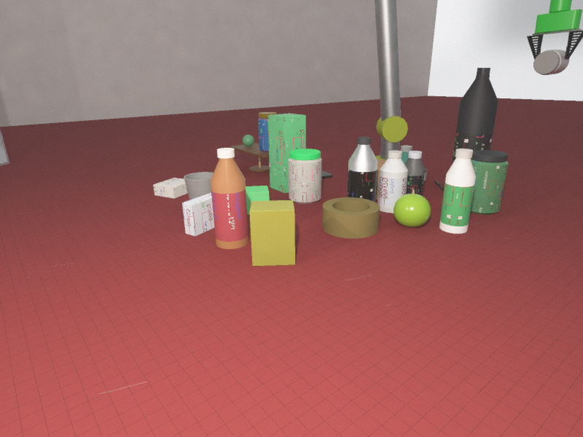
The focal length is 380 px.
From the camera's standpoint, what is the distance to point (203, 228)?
784mm

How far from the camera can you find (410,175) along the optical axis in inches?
35.45

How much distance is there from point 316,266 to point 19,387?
41.7cm

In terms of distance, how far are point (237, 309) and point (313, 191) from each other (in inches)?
18.71

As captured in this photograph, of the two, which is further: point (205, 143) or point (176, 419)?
point (205, 143)

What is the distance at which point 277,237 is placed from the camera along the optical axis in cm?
62.9

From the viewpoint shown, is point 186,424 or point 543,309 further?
point 543,309

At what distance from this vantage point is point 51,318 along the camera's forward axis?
0.512 m

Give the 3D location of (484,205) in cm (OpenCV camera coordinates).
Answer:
(42.7, -3.0, 85.2)

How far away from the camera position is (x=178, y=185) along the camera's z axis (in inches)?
40.07

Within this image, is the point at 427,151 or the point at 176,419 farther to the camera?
the point at 427,151

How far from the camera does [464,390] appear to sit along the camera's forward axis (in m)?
0.387

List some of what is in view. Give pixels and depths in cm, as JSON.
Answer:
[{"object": "jar", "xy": [488, 180], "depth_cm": 83.3}, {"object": "bottle", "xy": [392, 181], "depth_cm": 86.0}]

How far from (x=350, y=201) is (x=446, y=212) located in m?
0.192

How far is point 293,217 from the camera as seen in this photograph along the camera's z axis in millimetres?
617

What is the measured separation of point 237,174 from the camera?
678 mm

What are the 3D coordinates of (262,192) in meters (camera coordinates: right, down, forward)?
(-0.065, -0.059, 0.872)

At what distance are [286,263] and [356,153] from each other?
32.8cm
